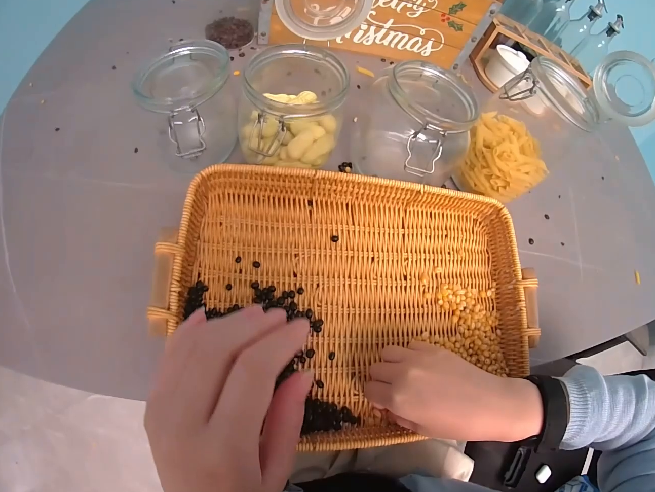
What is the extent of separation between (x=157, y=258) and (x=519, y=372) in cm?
37.0

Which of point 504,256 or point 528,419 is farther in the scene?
point 504,256

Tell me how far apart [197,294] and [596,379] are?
14.17 inches

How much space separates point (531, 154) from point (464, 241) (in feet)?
0.457

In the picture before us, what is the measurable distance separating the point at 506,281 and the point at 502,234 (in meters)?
0.056

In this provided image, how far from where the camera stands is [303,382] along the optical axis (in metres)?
0.124

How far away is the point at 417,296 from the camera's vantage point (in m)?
0.314

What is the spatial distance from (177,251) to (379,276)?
0.641ft

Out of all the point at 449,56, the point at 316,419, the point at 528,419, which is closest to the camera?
the point at 528,419

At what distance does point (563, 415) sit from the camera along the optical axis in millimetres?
152

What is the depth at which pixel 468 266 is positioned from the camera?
0.336 meters

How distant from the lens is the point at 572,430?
0.151 m

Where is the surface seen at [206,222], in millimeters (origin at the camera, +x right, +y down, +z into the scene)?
(-124, -24, 304)

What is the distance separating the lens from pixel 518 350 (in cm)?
27.8

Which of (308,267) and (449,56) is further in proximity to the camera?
(449,56)

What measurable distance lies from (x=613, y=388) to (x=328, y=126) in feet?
1.235

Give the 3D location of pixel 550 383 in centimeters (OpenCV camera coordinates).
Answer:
(16.4, 10.4, 17.2)

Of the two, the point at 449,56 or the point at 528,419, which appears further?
the point at 449,56

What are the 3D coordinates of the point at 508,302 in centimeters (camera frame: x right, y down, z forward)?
(20.3, 6.4, 30.6)

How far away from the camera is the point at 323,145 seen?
30.1cm

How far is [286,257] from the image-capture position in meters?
0.305

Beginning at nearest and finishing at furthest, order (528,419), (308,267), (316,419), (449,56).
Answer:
(528,419) < (316,419) < (308,267) < (449,56)

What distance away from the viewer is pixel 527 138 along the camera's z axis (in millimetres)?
313
